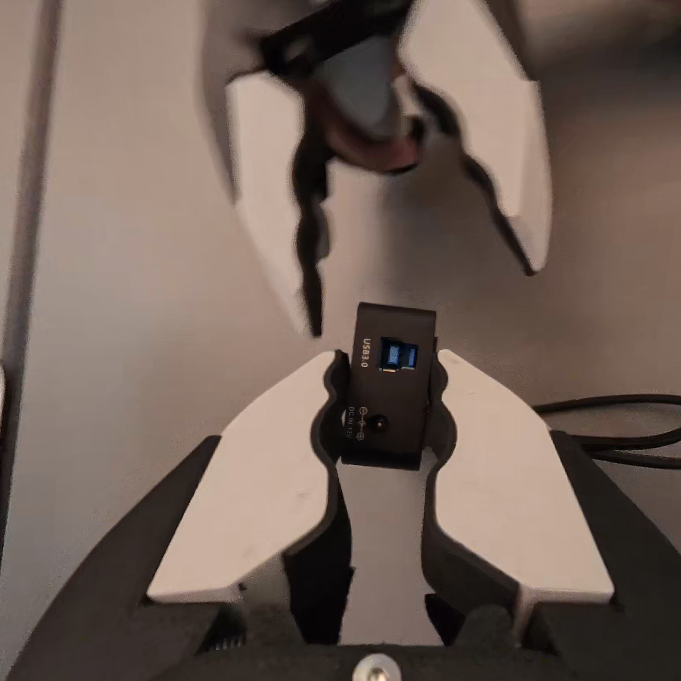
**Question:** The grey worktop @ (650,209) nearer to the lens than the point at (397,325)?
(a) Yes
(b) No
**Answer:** b

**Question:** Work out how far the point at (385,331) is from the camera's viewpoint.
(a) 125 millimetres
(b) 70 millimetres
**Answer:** a

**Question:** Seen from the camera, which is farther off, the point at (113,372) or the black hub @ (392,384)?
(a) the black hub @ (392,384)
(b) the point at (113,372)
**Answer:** b

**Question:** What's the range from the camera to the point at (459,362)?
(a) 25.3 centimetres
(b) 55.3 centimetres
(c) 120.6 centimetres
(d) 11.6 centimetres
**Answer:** d

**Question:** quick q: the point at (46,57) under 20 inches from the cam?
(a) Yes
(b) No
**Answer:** a

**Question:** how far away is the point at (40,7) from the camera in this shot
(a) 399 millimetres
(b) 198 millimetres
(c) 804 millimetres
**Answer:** a

